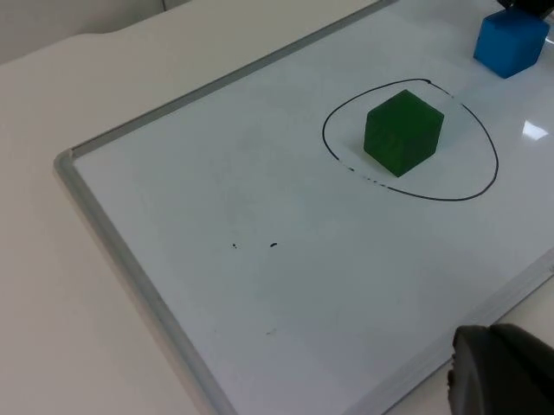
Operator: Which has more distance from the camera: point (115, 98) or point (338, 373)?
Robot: point (115, 98)
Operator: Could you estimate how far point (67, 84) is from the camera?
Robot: 24.9 in
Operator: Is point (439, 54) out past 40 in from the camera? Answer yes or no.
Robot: no
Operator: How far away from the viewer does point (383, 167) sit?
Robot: 20.3 in
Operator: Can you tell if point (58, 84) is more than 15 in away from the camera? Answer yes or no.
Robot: yes
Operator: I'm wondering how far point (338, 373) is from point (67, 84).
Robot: 18.4 in
